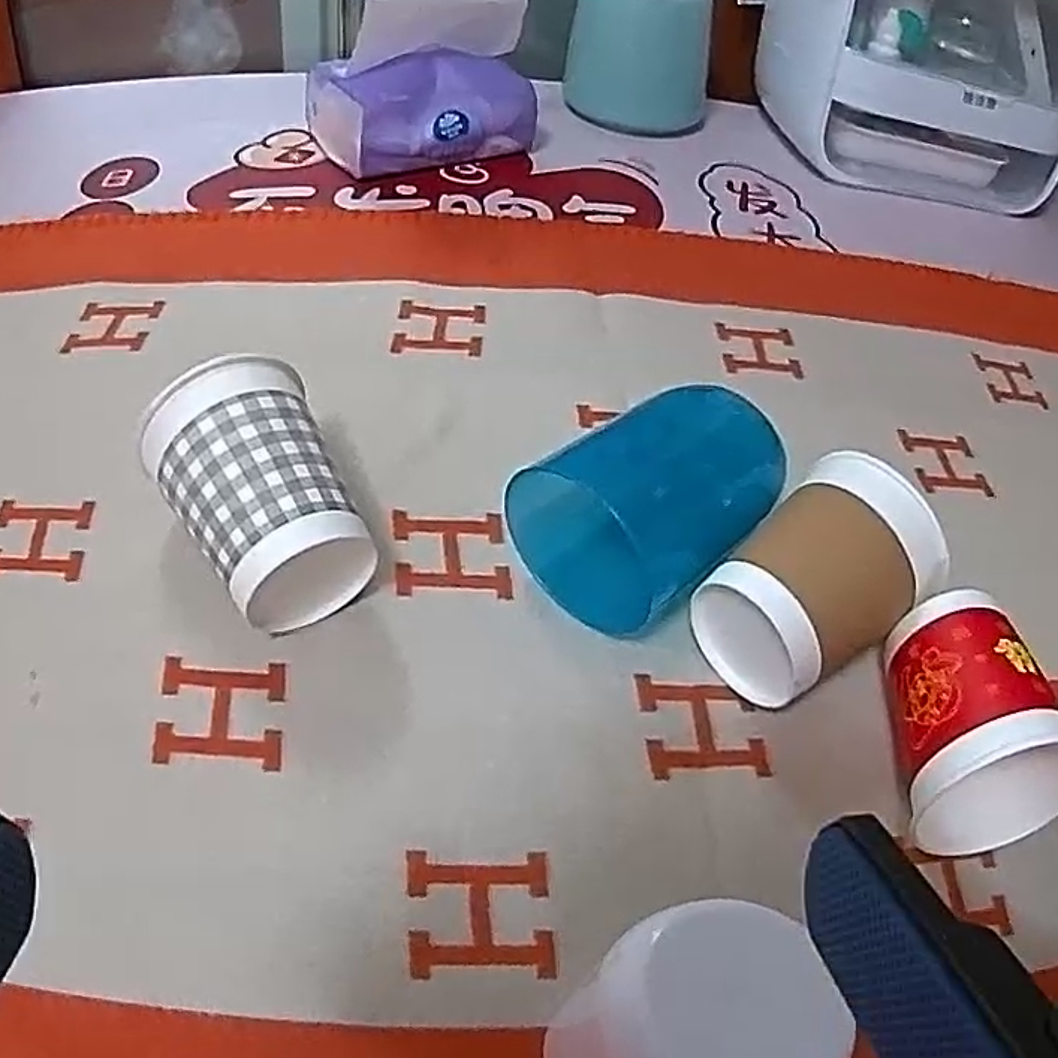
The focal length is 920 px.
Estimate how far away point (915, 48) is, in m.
0.506
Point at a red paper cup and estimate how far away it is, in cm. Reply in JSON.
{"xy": [983, 717], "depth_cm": 25.1}
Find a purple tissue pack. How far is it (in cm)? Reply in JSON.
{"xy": [422, 111], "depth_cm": 54.7}
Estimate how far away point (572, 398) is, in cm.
42.7
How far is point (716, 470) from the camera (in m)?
0.328
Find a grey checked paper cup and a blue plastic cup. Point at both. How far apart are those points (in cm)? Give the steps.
Grey checked paper cup: at (261, 493), depth ≈ 30.8 cm
Blue plastic cup: at (647, 508), depth ≈ 30.9 cm
Gap in the image plane ≈ 13.2 cm
Depth gap = 30.9 − 30.8 = 0.1 cm
Straight-line distance = √(gap in the image plane² + depth gap²) = √(13.2² + 0.1²) = 13.2 cm
